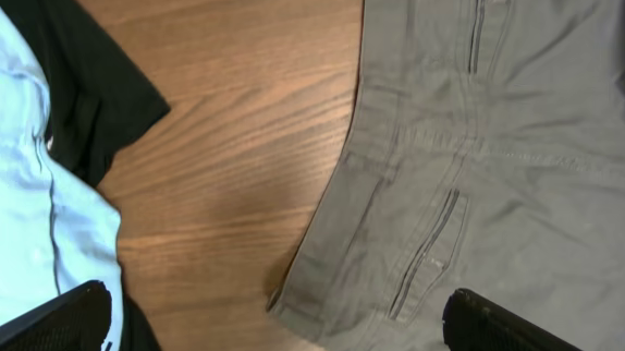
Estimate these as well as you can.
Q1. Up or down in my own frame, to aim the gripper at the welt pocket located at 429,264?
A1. down

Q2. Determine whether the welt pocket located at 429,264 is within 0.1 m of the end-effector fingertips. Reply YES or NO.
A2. NO

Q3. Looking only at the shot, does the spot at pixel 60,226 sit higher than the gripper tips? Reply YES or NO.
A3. YES

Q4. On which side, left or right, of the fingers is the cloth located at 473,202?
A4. right

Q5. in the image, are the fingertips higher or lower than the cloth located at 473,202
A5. lower

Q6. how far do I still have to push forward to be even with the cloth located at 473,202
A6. 0.209 m

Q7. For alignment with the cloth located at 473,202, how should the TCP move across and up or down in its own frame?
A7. right by 0.177 m, down by 0.091 m

